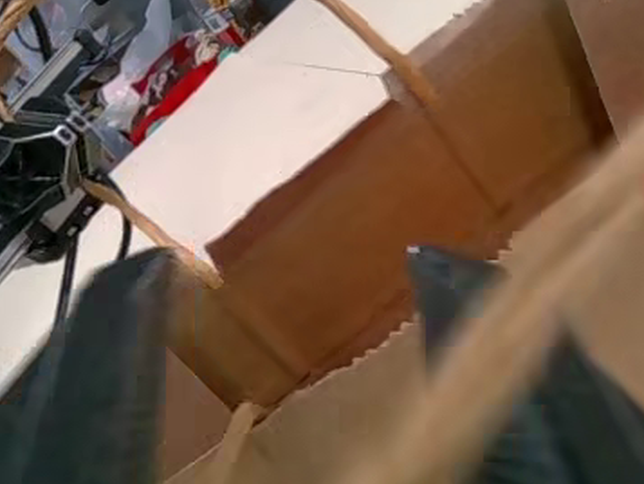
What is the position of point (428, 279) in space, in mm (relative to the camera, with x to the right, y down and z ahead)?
(13, 5, 94)

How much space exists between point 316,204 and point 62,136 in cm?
11.1

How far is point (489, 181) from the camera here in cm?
32.4

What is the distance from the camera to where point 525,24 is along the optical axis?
11.75 inches

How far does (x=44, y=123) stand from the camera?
237 mm

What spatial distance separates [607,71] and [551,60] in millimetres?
23

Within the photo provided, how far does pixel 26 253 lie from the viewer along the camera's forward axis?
0.24m

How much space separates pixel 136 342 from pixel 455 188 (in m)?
0.26

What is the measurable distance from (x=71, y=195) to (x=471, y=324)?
190 mm

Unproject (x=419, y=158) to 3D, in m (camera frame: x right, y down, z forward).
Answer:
(0.041, -0.036, 0.309)

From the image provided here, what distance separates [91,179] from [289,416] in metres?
0.12

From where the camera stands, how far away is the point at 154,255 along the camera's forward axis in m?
0.10

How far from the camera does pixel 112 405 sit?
0.219 ft

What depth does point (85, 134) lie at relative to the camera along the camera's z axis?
0.24 m

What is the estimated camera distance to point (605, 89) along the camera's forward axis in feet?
0.99

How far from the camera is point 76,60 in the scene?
26.5 cm

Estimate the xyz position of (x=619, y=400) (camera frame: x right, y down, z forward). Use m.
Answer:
(0.028, 0.015, 0.072)

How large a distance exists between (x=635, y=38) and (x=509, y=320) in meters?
0.24
